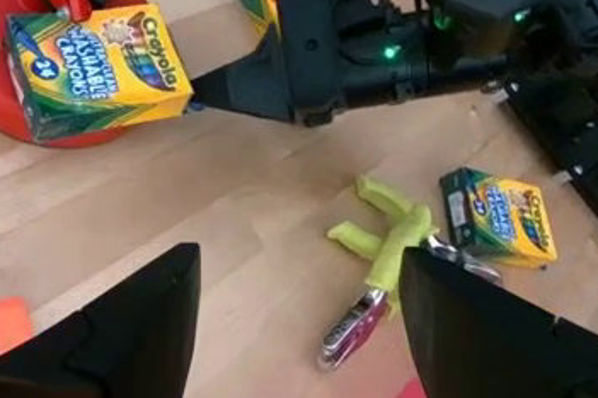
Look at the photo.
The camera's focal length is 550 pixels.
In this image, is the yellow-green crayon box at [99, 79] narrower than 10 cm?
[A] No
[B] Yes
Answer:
B
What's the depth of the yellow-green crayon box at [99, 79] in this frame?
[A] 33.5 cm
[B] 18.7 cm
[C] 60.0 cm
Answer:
A
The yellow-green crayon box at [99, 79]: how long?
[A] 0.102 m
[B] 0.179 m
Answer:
A
